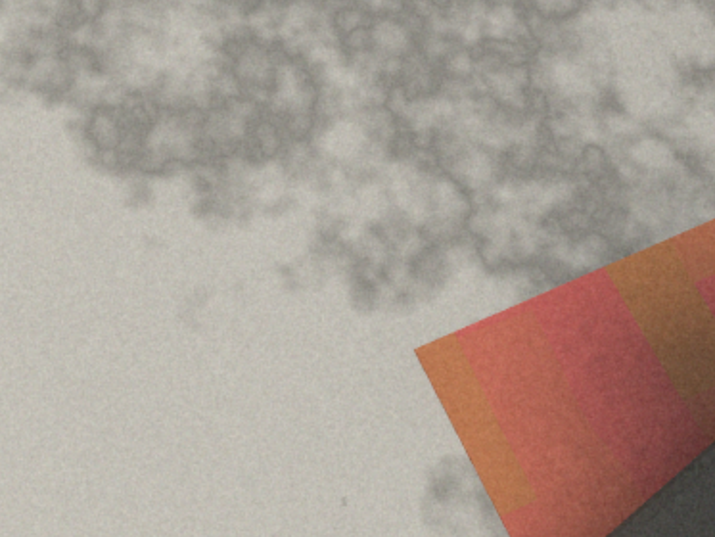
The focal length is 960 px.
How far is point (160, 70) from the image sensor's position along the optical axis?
216 mm

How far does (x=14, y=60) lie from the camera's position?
210 millimetres

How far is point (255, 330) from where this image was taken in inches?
7.79

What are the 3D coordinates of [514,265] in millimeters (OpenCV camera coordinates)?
(35, 0, 216)

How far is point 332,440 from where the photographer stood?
0.192 m

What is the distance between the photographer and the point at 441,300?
20.9 centimetres

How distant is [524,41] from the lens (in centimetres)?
23.9

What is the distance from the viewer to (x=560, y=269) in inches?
8.57

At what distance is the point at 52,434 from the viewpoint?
0.182 meters

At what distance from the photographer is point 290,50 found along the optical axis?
0.738ft
